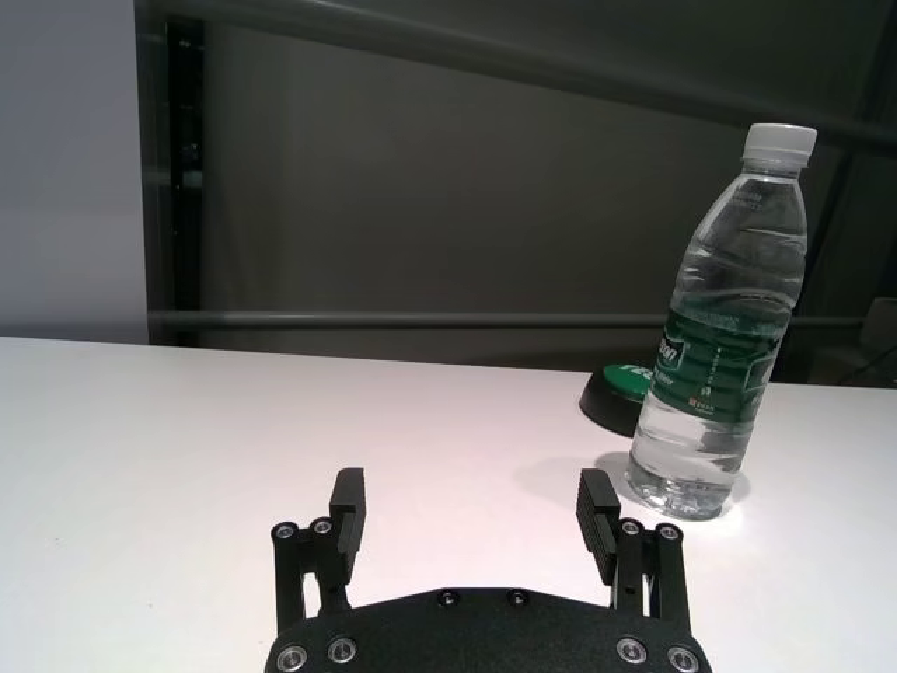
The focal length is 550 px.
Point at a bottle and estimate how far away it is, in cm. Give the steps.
Pixel: (739, 279)
Endpoints: (661, 509), (792, 126)
Apparent size = sqrt((792 - 661)^2 + (509 - 126)^2) = 405 px
Actual size ≈ 21.5 cm
Depth = focal length * actual size / apparent size = 550 * 21.5 / 405 = 29.2 cm
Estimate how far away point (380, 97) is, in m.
0.794
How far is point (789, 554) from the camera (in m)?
0.299
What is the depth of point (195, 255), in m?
0.788
